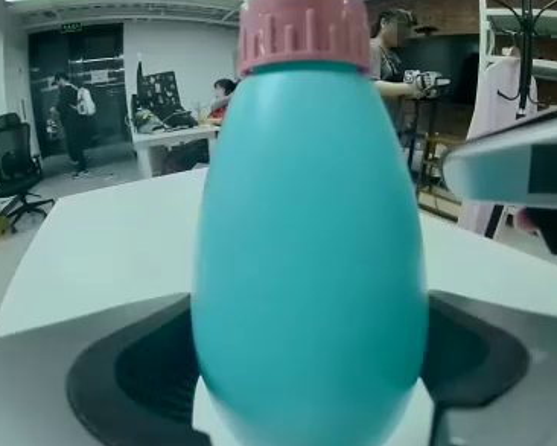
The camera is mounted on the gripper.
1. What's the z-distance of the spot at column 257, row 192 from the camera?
6.3 centimetres
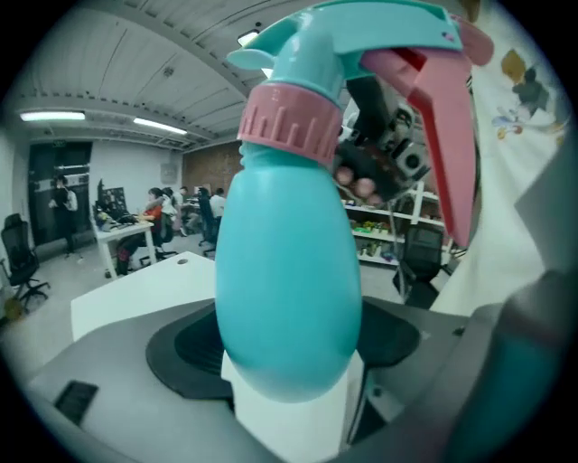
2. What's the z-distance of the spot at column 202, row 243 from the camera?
282.4 centimetres
